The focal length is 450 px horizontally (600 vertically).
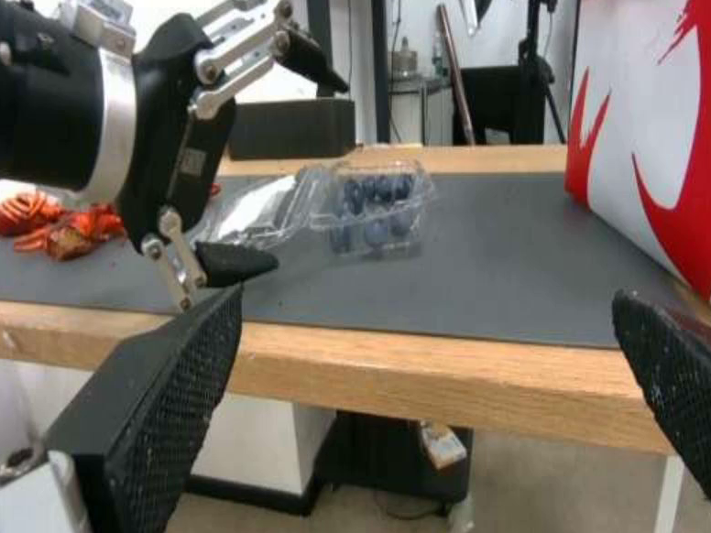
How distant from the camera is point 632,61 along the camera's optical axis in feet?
0.944

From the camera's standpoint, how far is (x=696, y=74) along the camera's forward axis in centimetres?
22.8

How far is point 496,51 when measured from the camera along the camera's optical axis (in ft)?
8.531

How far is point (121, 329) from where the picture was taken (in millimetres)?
284

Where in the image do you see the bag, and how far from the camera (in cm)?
[707, 115], 22.1 cm

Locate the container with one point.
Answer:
(375,207)

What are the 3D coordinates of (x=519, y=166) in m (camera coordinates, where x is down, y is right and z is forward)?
(-0.110, 0.242, 0.636)

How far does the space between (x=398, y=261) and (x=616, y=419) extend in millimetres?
184

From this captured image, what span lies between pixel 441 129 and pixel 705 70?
2.160 meters

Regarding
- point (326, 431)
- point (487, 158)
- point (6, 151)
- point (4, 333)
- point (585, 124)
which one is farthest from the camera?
point (326, 431)

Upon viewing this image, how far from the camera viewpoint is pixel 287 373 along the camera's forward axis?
242mm

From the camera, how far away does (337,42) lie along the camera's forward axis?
3.953 ft

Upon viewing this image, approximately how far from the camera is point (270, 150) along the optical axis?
2.760 ft

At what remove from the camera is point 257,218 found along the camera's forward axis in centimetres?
36.7

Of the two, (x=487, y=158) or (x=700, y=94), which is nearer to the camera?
(x=700, y=94)

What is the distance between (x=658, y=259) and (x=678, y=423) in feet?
0.802

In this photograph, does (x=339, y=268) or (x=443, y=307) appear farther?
(x=339, y=268)

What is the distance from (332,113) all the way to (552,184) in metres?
0.407

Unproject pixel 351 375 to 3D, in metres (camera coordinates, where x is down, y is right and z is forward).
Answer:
(0.042, -0.002, 0.228)
